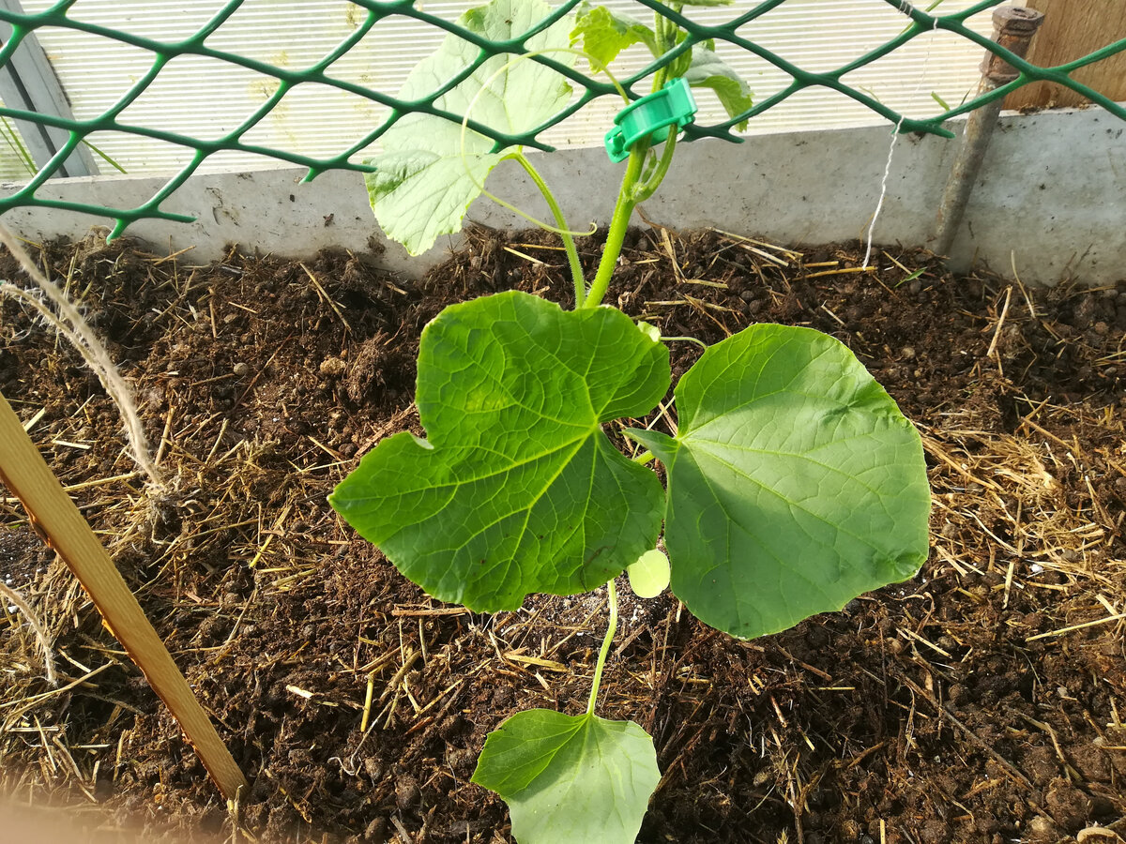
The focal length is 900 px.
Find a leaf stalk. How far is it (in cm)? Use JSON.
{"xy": [562, 230], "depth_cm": 33.2}
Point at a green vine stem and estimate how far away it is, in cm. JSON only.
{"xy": [617, 225], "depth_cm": 34.2}
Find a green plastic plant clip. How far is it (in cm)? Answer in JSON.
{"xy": [651, 118], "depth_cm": 30.5}
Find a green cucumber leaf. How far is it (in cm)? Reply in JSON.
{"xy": [516, 456], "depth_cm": 28.4}
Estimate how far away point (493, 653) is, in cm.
37.8
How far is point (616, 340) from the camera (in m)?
0.274
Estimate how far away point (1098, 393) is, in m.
0.457
